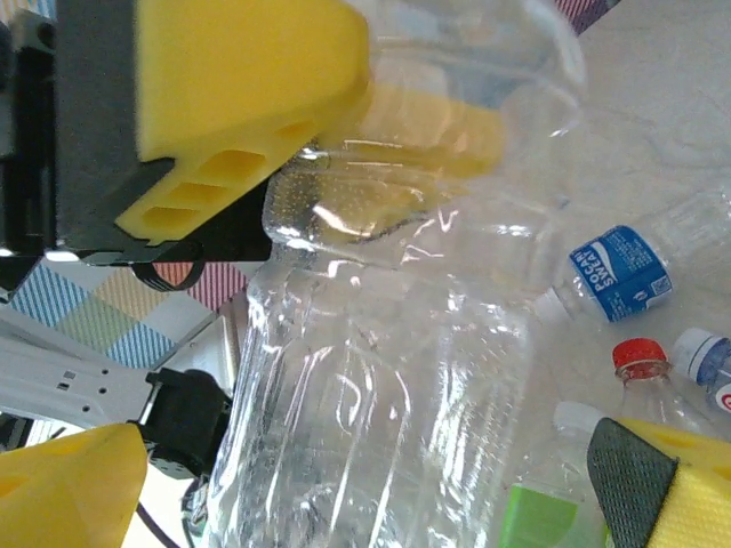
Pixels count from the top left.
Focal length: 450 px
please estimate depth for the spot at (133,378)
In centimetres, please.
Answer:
40 centimetres or so.
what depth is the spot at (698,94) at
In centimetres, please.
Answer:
It's 44 centimetres away.
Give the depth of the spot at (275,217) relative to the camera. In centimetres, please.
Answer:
Approximately 15 centimetres.
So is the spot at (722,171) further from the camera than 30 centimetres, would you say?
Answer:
yep
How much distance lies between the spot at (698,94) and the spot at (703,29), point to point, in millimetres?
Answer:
Roughly 108 millimetres.
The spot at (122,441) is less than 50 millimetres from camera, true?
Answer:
nope
